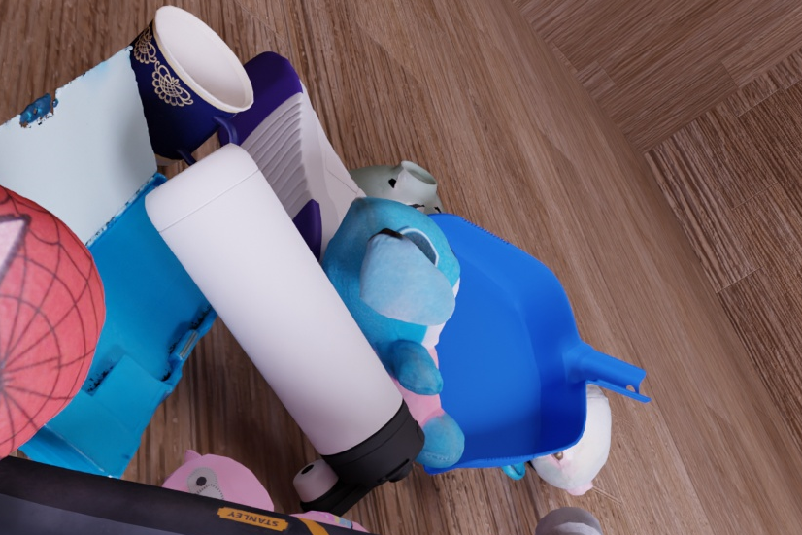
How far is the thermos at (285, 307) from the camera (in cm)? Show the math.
Opposite edges: (191, 165), (372, 490)
Actual span across the line of sight ≈ 22.7 cm
Span in pixels = √((372 - 191)² + (490 - 165)²) = 372 px
Focal length ≈ 890 px
Depth = focal length · actual span / span in pixels = 890 · 22.7 / 372 = 54.3 cm
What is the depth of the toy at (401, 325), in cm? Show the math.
Opposite edges: (348, 207), (464, 448)
Actual span across the line of sight ≈ 19.7 cm
Span in pixels = √((464 - 348)² + (448 - 207)²) = 267 px
Depth = focal length · actual span / span in pixels = 890 · 19.7 / 267 = 65.7 cm
